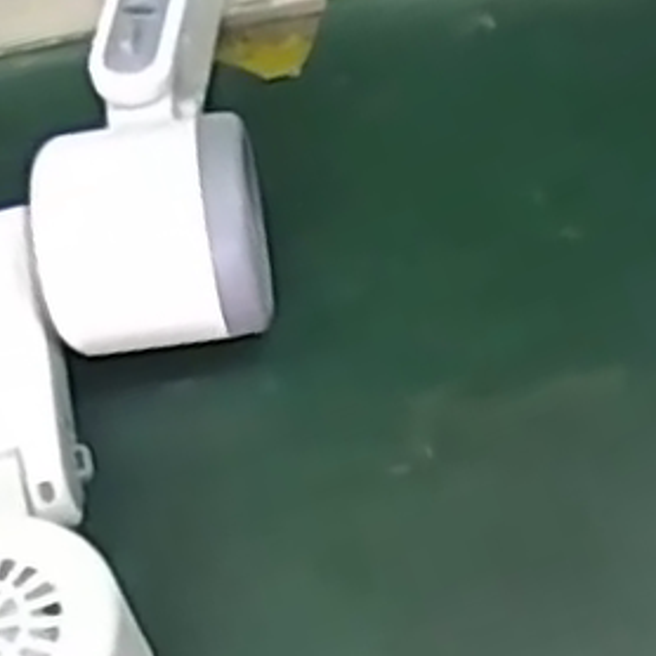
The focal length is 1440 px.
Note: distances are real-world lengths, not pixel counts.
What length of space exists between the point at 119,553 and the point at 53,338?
58 mm

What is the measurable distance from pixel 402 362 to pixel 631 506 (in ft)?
0.233

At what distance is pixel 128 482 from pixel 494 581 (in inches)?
3.69

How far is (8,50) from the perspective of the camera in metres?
0.462

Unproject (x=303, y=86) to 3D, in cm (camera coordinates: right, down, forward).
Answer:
(-0.8, -7.4, 43.9)

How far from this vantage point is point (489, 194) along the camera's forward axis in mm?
415

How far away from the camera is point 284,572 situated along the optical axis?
1.160 feet

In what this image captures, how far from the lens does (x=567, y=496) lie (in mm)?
366

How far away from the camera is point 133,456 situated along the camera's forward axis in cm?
36.6

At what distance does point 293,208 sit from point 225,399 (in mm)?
66

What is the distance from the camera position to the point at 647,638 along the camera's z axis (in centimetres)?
34.8

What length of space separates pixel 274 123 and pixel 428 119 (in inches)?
1.82

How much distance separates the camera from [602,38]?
1.444ft

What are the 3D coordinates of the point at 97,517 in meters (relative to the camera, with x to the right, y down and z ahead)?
(-0.056, 0.046, 0.356)

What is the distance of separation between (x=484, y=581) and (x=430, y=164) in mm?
129

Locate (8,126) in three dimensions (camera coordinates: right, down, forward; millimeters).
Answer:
(-98, -62, 448)

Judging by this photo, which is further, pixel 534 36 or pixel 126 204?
pixel 534 36

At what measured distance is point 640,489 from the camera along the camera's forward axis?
0.367m

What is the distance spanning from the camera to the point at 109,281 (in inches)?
14.86
